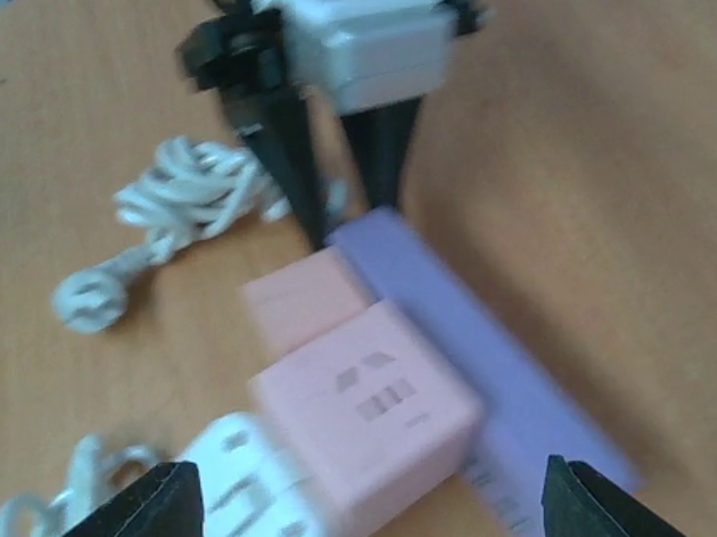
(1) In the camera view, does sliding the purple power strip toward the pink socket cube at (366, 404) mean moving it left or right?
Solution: Left.
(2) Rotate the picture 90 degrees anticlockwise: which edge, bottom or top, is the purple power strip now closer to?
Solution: Top.
